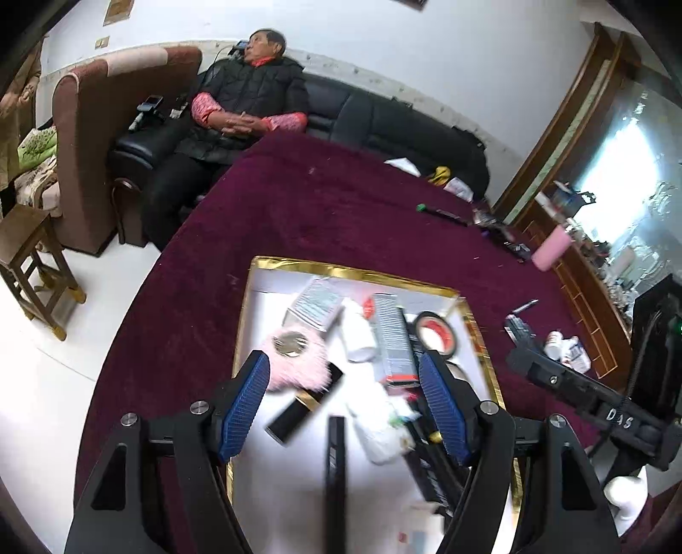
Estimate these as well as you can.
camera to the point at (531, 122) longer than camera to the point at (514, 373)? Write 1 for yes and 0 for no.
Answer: 1
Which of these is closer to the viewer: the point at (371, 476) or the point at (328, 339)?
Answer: point at (371, 476)
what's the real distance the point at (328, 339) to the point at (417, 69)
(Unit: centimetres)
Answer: 167.3
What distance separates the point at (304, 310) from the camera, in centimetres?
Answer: 19.8
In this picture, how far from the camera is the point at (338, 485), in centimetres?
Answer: 14.0
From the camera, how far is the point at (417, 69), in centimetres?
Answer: 110.0
